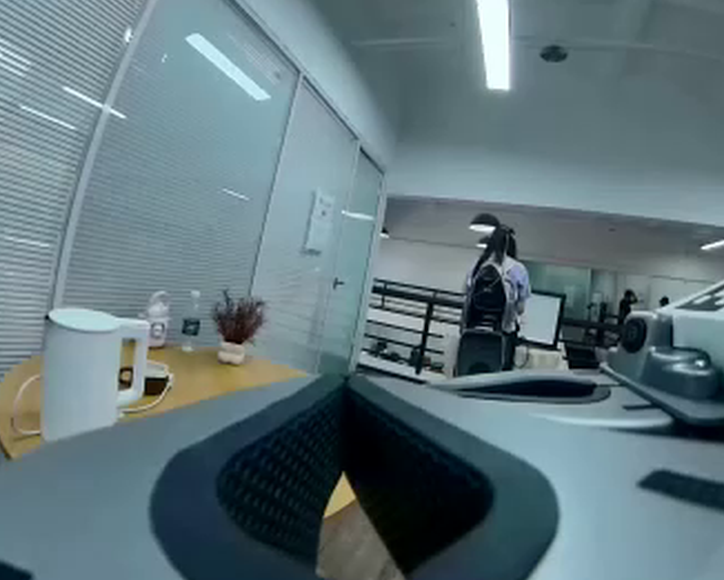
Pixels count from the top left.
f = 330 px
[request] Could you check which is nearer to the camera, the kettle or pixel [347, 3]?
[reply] the kettle
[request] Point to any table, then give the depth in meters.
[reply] [214, 372], 1.08m
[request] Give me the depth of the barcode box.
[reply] not visible
